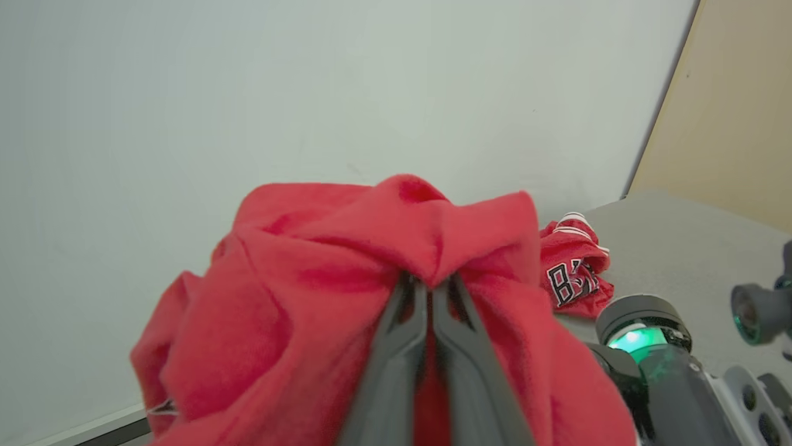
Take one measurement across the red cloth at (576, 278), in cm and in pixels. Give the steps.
Real size ~ 14.7 cm
Endpoints: (575, 212), (577, 315)
Size in pixels = sqrt((577 - 575)**2 + (315 - 212)**2) = 103 px
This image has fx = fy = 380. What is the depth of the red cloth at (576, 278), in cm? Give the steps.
Distance from the camera = focal length * real size / size in pixels = 380 * 14.7 / 103 = 54.2 cm
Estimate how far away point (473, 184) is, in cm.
95.1
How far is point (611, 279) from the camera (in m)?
0.60
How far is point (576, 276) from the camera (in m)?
0.49
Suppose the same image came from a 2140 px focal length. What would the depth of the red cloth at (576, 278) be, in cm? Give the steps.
Distance from the camera = focal length * real size / size in pixels = 2140 * 14.7 / 103 = 305.4 cm
